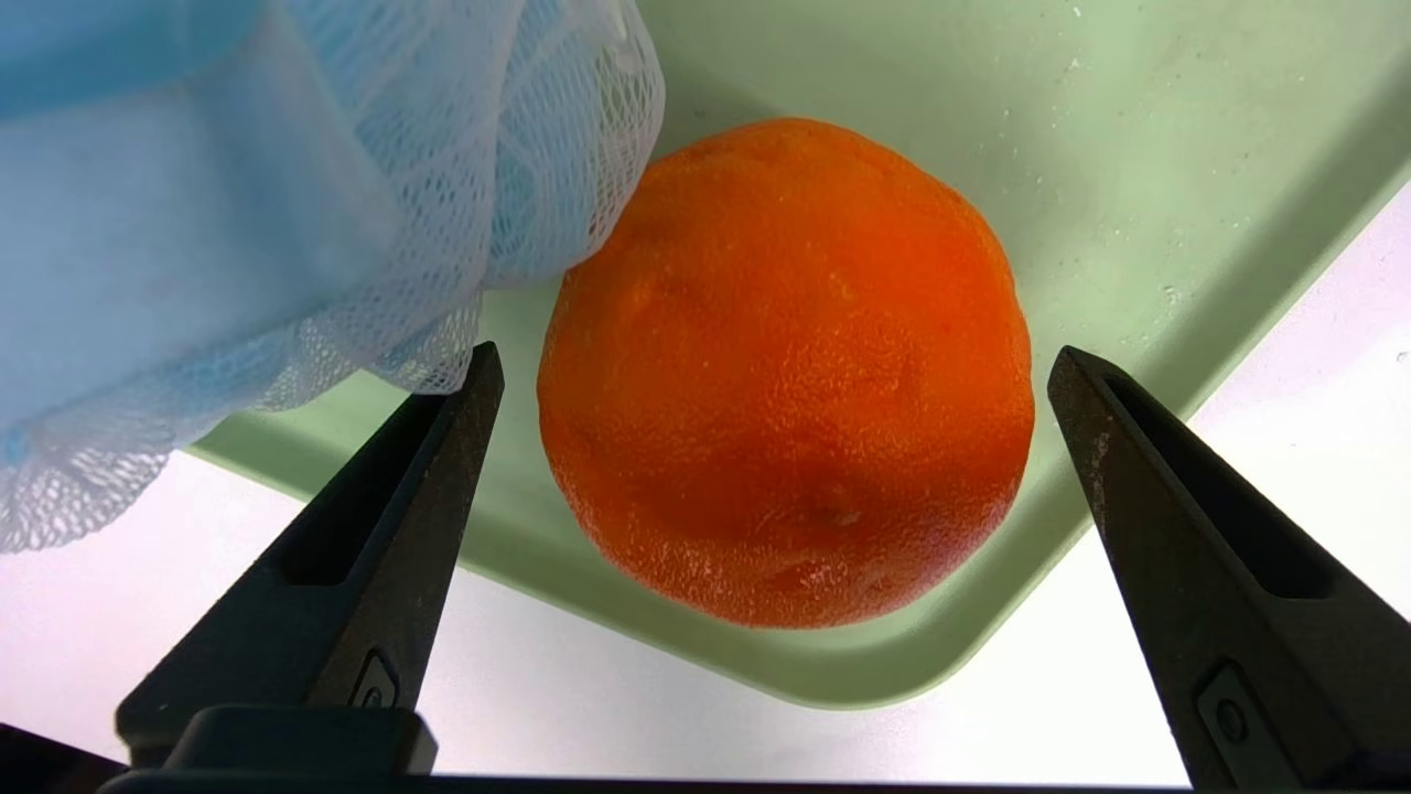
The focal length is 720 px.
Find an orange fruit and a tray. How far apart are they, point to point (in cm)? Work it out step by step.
Orange fruit: pixel (786, 395), depth ≈ 9.1 cm
Tray: pixel (1169, 139), depth ≈ 13.1 cm
Offset in the image plane ≈ 8.9 cm
Depth offset = 13.1 − 9.1 = 4.0 cm
Total distance = √(offset in the image plane² + depth offset²) = √(8.9² + 4.0²) = 9.8 cm
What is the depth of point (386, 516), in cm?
8.1
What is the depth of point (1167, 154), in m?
0.133
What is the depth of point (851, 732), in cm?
19.9
